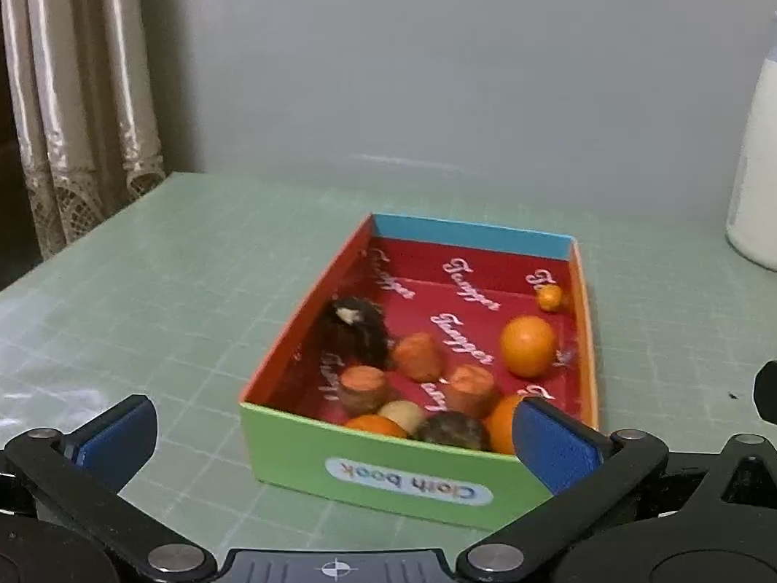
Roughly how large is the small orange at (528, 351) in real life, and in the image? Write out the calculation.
Real span ≈ 3.9 cm
Edge pixels: (528, 315), (528, 378)
Span in the image = 378 − 315 = 63 px
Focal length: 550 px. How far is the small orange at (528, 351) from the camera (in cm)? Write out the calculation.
Depth = focal length × real span / span in the image = 550 × 3.9 / 63 = 34.0 cm
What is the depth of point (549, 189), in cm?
60.7
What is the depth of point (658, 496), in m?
0.08
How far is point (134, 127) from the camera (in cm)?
70.1
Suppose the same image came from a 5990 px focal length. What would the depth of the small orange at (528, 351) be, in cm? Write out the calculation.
Depth = focal length × real span / span in the image = 5990 × 3.9 / 63 = 370.8 cm
